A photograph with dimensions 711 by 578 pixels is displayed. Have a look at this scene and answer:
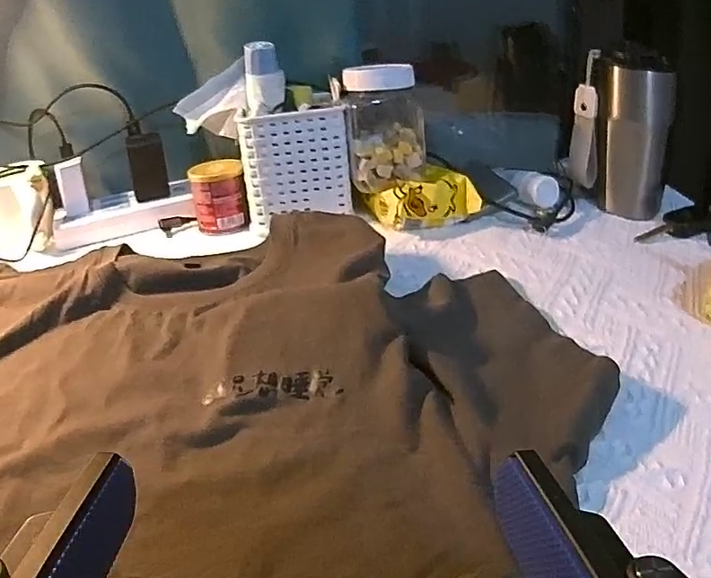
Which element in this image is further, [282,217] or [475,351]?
[282,217]

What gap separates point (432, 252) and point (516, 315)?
11.9 centimetres

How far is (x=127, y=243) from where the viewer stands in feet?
1.599

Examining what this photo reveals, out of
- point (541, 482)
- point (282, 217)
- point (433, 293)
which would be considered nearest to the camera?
point (541, 482)

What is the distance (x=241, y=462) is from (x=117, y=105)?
0.430 meters

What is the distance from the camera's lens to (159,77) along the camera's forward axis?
518mm

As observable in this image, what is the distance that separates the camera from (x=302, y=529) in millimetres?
223

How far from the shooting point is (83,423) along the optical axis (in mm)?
286

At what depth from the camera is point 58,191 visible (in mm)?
522

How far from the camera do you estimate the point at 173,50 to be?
0.507m

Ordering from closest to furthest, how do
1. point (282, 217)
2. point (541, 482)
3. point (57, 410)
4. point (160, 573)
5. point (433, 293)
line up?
point (541, 482) → point (160, 573) → point (57, 410) → point (433, 293) → point (282, 217)

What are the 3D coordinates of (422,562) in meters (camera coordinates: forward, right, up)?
(0.206, 0.029, -0.111)

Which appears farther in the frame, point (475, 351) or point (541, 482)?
point (475, 351)

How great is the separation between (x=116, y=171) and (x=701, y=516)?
1.970ft

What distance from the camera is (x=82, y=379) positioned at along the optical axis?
1.061 feet

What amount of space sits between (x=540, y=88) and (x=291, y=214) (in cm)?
44.3

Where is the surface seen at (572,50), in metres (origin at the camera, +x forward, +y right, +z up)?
(0.608, 0.273, 0.296)

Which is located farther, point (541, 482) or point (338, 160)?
point (338, 160)

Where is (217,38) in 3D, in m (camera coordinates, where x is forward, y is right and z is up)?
(0.500, -0.133, 0.251)

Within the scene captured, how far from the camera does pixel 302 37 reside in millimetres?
495

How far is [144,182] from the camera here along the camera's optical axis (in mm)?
540

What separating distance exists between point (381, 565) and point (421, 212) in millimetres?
336

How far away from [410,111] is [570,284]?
0.207 meters
